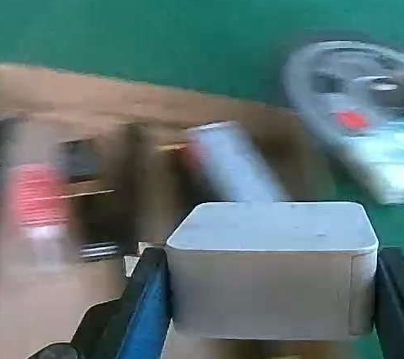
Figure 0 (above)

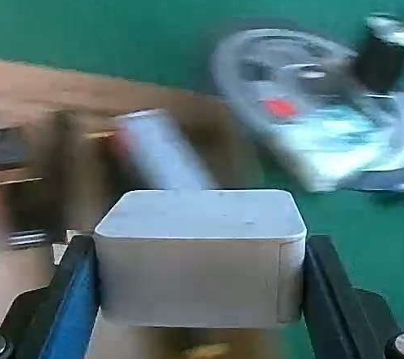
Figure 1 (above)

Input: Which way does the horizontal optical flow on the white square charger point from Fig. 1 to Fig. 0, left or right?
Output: right
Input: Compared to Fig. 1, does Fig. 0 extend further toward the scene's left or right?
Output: left
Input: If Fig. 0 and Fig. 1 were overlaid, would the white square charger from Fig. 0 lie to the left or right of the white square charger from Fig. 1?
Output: right
